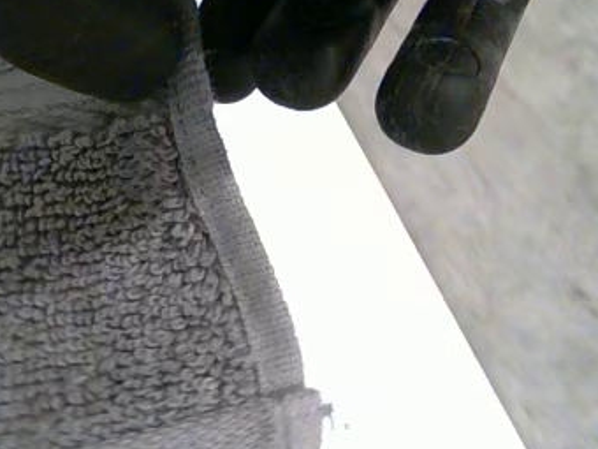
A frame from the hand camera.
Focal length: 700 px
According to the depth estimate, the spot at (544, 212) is 61 centimetres from the camera.
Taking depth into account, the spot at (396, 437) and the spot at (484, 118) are 27 centimetres apart.
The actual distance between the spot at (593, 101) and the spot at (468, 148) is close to 10 centimetres.
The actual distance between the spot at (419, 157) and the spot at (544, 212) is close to 11 centimetres.
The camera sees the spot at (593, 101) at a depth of 58 centimetres.
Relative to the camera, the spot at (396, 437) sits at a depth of 55 centimetres.
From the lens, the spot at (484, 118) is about 61 centimetres away.
